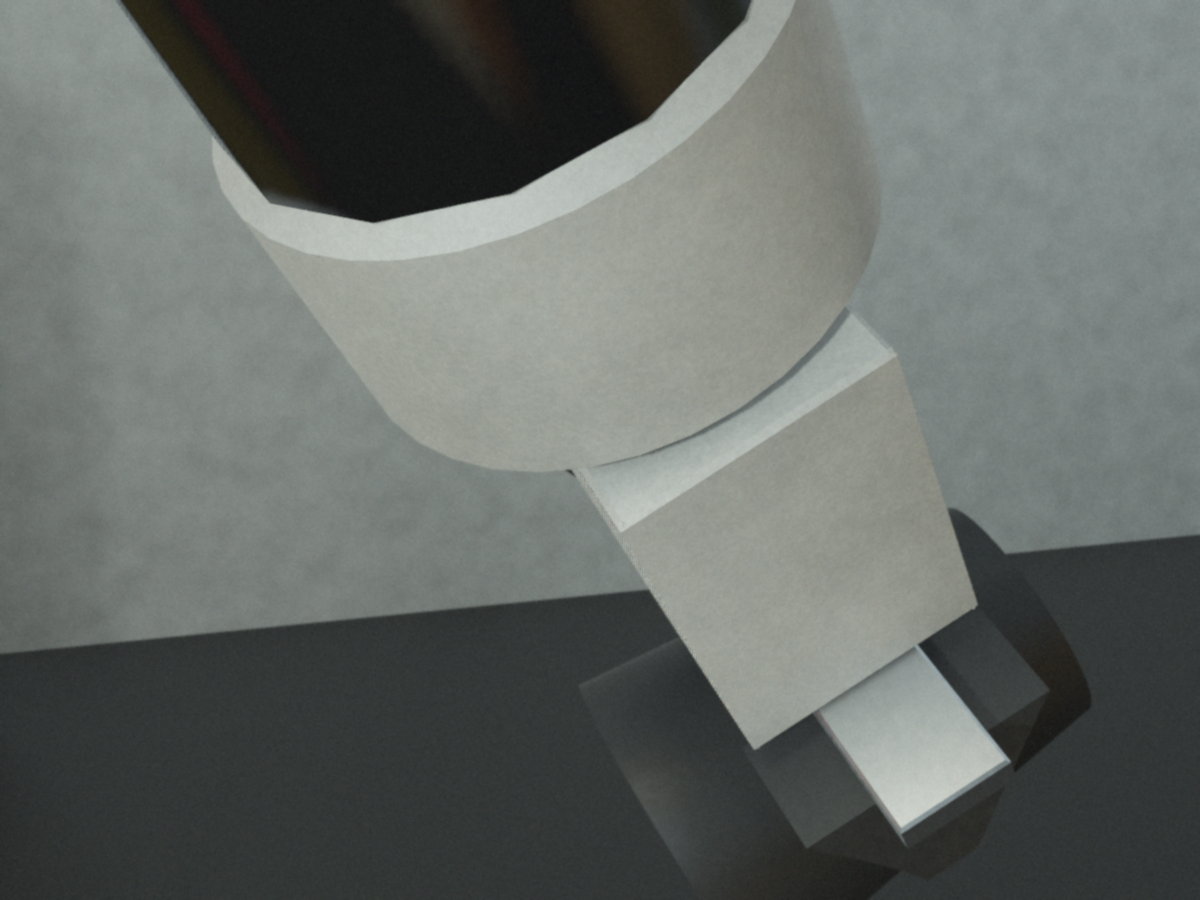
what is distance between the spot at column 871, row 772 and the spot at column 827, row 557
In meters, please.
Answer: 0.034
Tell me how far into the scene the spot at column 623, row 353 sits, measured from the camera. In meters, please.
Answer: 0.163
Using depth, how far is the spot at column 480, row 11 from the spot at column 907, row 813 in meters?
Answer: 0.122
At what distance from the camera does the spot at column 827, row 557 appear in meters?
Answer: 0.195
